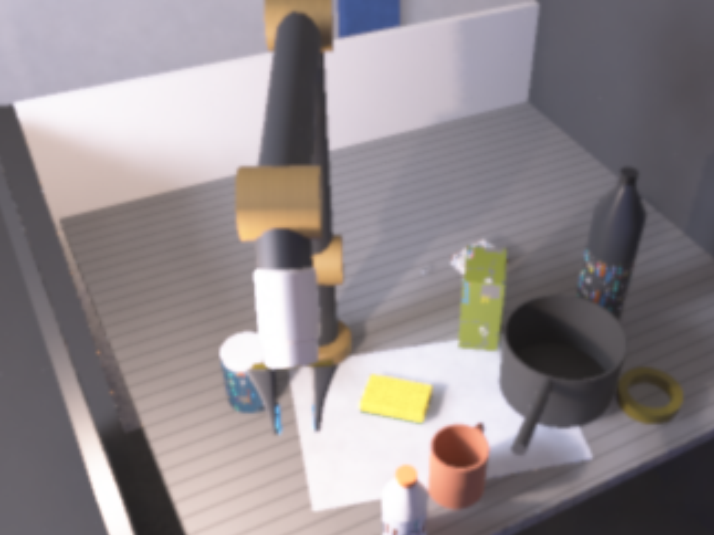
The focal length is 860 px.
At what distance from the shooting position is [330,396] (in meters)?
1.418

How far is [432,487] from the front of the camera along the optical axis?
1.244 metres

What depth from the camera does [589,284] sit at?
1474mm

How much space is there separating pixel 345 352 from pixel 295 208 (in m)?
0.594

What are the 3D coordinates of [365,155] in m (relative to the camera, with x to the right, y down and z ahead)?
(0.022, -0.248, 1.969)

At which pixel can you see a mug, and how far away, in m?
(458, 454), 1.286 m

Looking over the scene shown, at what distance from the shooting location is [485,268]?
1.418m

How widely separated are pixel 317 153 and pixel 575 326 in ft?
1.775

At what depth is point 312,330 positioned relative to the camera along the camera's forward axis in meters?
0.940

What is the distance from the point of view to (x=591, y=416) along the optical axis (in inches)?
52.90

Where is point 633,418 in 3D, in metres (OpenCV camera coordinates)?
(0.451, 0.247, 1.359)

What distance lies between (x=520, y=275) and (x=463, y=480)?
0.558 meters

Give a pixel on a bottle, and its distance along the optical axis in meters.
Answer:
(405, 513), 1.110 meters

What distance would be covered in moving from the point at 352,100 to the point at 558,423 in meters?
0.911

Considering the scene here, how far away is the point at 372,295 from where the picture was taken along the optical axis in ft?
5.280

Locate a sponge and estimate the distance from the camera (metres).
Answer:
(396,399), 1.376 metres

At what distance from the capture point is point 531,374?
4.259ft
